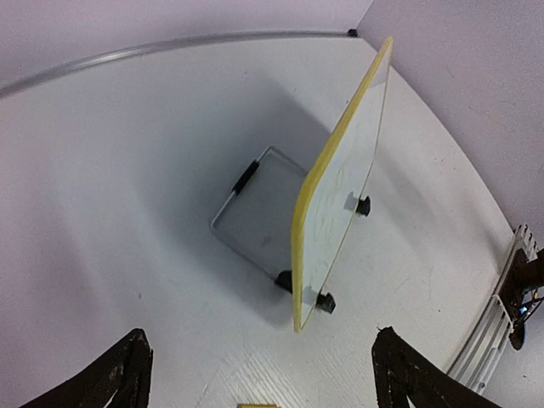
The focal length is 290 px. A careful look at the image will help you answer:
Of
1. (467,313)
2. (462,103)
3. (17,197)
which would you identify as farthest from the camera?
(462,103)

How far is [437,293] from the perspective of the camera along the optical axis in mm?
387

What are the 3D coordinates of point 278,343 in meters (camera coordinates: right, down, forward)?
(0.015, 0.157, 0.288)

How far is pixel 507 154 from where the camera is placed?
21.83 inches

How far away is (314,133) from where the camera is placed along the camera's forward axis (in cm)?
45.0

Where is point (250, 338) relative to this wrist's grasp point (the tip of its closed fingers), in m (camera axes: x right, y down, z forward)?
(-0.016, 0.096, 0.188)

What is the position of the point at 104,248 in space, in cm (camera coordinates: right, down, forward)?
(-17.1, 5.3, 27.5)

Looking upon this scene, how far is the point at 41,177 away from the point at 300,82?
44.8 centimetres

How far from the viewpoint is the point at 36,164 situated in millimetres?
287

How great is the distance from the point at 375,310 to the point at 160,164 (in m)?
0.33

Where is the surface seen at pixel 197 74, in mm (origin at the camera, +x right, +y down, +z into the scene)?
(-109, -203, 434)

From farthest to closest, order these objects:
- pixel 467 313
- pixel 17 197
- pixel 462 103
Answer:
pixel 462 103
pixel 467 313
pixel 17 197

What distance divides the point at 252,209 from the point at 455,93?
664 millimetres

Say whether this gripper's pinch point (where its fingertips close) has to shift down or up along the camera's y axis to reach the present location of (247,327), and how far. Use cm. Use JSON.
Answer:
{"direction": "down", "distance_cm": 8.5}

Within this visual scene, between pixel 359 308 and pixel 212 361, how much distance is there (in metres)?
0.19

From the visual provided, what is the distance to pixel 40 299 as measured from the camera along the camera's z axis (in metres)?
0.23

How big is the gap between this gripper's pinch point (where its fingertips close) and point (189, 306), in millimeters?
209

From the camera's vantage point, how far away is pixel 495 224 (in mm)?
536

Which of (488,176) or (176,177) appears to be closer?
(176,177)

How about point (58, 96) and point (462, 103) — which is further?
point (462, 103)

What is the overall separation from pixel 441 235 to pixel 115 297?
506mm

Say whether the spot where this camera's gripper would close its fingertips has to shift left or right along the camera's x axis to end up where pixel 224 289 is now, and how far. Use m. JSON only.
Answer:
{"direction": "left", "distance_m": 0.043}

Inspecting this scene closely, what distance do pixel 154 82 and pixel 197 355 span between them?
1.255 feet

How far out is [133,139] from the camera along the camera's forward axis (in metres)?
0.35

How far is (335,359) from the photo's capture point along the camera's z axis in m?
0.30

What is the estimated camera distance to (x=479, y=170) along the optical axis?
635 millimetres
